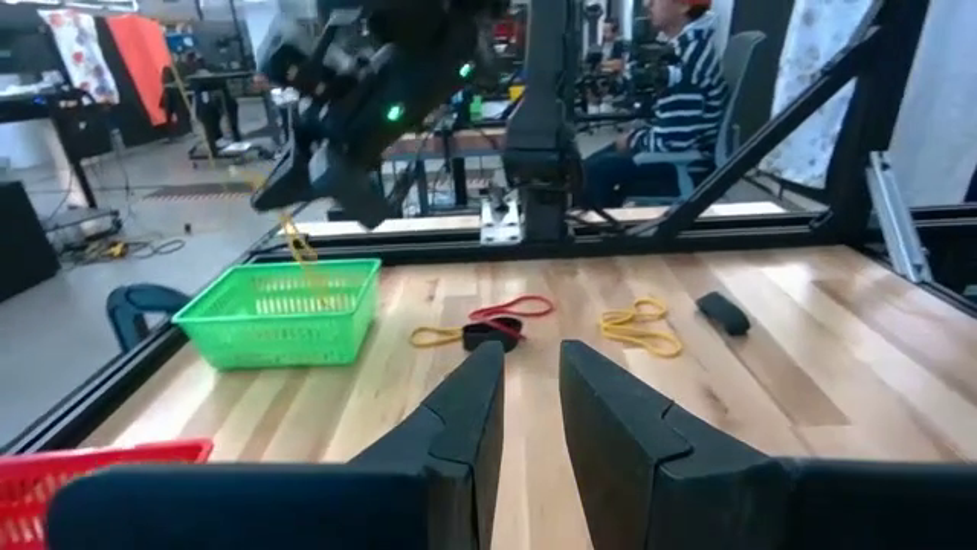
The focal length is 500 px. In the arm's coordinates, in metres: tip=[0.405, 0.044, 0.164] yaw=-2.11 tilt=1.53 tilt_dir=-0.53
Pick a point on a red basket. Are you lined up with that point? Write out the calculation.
Red basket: pixel (35, 474)
Spot straight below the gripper: below the picture
Offset right in the picture: about -0.261 m
Offset up in the picture: about 0.105 m
Picture right, in the arm's axes = (cos(yaw), sin(yaw)) = (cos(-2.11), sin(-2.11)) = (-0.513, -0.858)
Picture up, in the arm's axes = (-sin(yaw), cos(yaw)) = (0.858, -0.513)
Move = offset right * picture right + offset up * picture up = -0.261 * (-0.513, -0.858) + 0.105 * (0.858, -0.513) = (0.224, 0.170) m
Target = tip + move = (0.405, 0.044) + (0.224, 0.170) = (0.629, 0.214) m
Distance to move = sqrt(0.224^2 + 0.170^2) = 0.281 m
Lined up (within 0.02 m)? 0.281 >= 0.02, so no
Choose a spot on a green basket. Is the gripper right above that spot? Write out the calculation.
Green basket: pixel (263, 321)
Spot straight below the gripper: below the picture
Offset right in the picture: about -0.203 m
Offset up in the picture: about 0.257 m
Picture right, in the arm's axes = (cos(yaw), sin(yaw)) = (cos(-2.11), sin(-2.11)) = (-0.513, -0.858)
Picture up, in the arm's axes = (-sin(yaw), cos(yaw)) = (0.858, -0.513)
Move = offset right * picture right + offset up * picture up = -0.203 * (-0.513, -0.858) + 0.257 * (0.858, -0.513) = (0.325, 0.042) m
Target = tip + move = (0.405, 0.044) + (0.325, 0.042) = (0.730, 0.086) m
Distance to move = sqrt(0.325^2 + 0.042^2) = 0.328 m
Lined up (within 0.02 m)? 0.328 >= 0.02, so no
